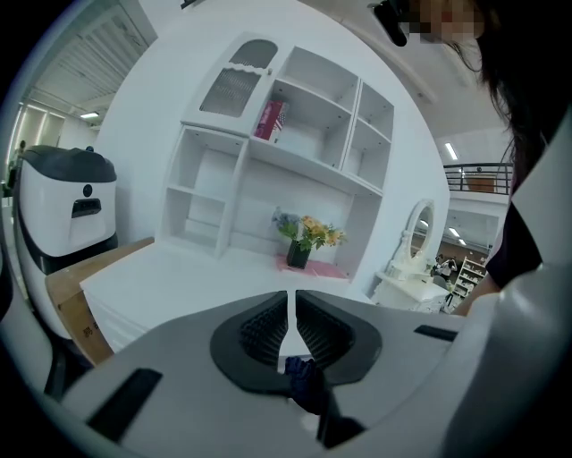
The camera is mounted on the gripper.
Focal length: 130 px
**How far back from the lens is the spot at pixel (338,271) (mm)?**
784 mm

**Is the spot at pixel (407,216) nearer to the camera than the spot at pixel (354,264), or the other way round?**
the spot at pixel (354,264)

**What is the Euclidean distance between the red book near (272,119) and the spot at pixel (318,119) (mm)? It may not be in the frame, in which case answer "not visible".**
288 mm

